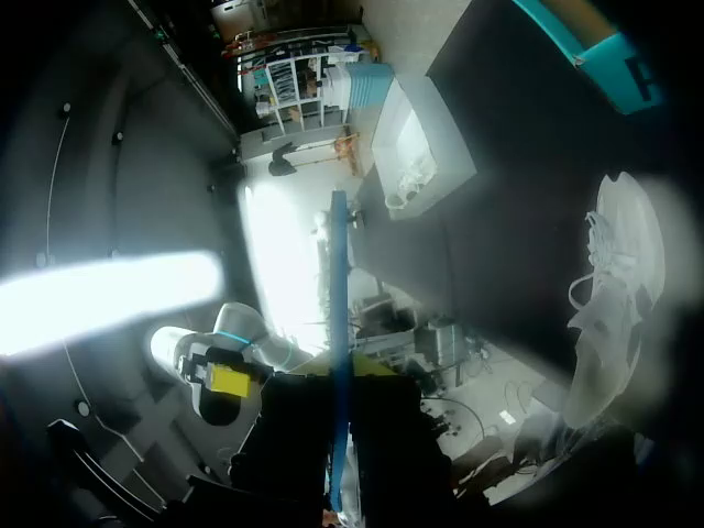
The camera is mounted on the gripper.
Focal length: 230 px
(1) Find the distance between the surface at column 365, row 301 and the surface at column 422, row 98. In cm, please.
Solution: 440.7 centimetres
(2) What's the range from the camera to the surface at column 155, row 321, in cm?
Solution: 219.3 centimetres
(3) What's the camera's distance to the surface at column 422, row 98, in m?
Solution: 0.401 metres
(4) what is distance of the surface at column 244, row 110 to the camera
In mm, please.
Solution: 4020 millimetres
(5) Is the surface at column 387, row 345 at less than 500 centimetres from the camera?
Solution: Yes
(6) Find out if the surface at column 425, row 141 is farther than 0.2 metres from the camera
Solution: Yes
